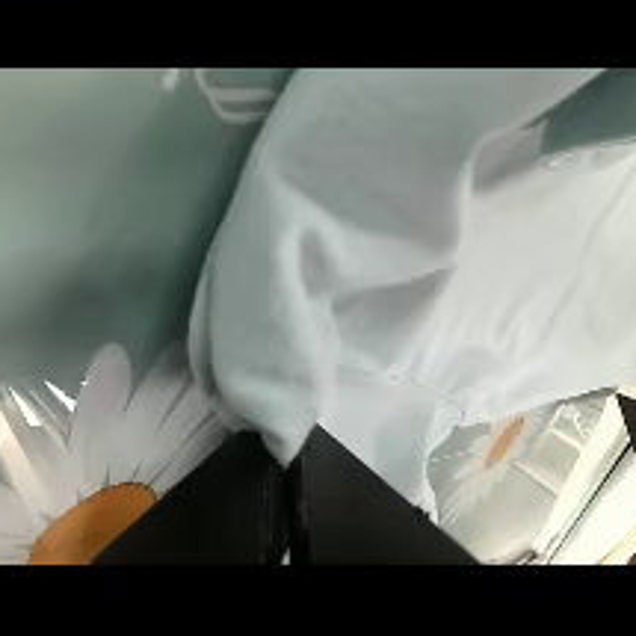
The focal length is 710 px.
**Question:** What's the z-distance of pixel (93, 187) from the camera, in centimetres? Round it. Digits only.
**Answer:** 13

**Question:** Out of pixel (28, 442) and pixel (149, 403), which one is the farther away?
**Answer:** pixel (149, 403)

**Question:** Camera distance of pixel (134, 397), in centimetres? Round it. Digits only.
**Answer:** 17

